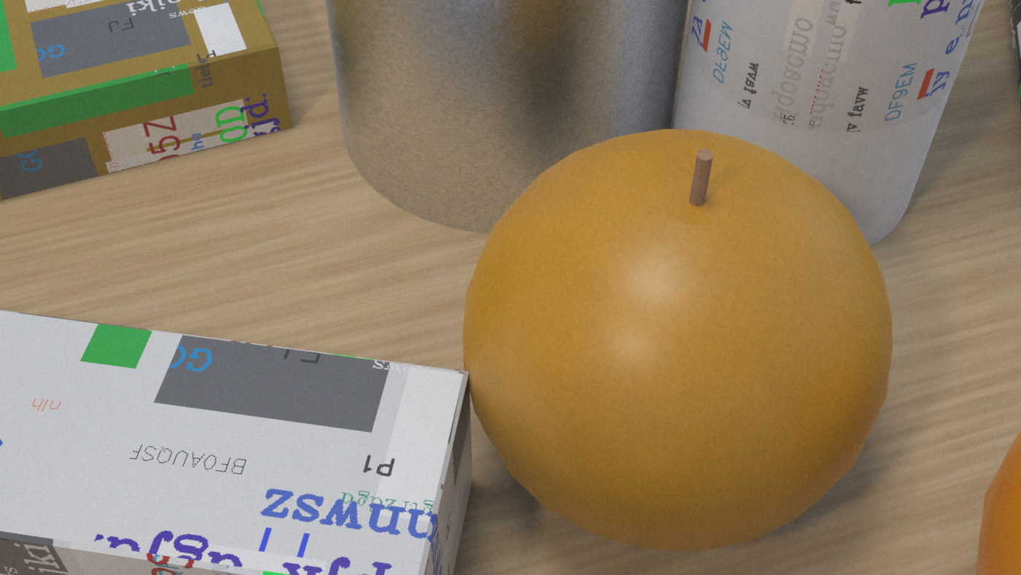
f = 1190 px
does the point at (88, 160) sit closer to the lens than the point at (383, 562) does No.
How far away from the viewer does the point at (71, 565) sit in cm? 19.4
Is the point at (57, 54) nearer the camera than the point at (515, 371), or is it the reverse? point at (515, 371)
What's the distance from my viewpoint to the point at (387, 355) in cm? 26.0
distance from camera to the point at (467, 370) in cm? 21.5
